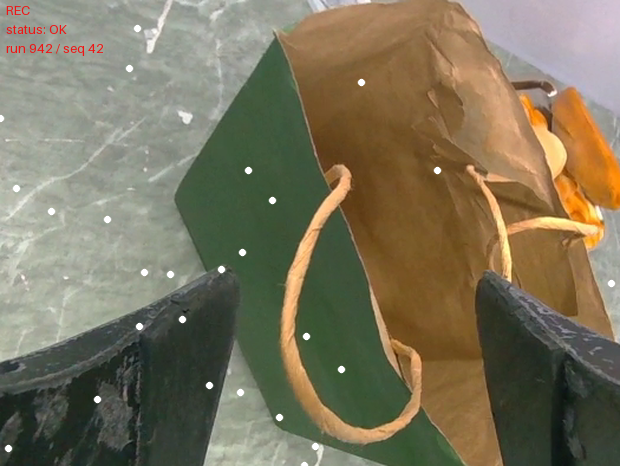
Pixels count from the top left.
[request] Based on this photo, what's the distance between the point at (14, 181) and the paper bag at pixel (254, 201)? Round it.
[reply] 21 cm
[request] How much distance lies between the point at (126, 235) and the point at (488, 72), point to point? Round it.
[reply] 30 cm
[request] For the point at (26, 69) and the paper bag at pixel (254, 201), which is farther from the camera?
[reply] the point at (26, 69)
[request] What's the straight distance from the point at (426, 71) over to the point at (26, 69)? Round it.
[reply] 32 cm
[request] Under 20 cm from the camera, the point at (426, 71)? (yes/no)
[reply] no
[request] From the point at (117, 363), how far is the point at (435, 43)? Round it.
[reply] 29 cm
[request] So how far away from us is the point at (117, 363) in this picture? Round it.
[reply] 9 cm
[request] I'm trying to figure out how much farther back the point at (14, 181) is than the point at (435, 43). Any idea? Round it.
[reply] 9 cm
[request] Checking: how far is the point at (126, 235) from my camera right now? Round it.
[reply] 43 cm
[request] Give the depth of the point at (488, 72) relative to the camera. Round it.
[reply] 30 cm
